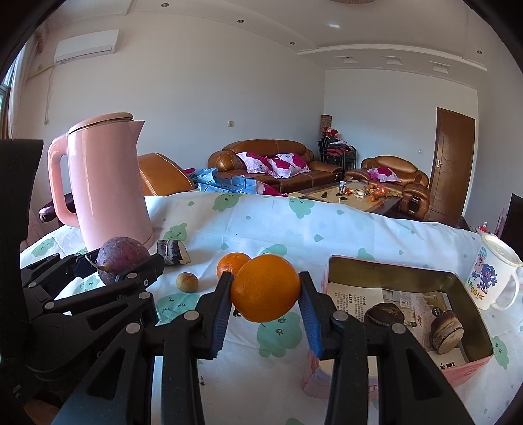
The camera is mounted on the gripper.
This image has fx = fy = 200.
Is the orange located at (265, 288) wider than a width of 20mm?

yes

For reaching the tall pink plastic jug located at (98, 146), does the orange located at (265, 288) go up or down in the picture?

up

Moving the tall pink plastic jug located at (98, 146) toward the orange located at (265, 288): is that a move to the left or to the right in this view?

right

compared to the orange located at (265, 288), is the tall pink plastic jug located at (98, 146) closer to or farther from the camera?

farther

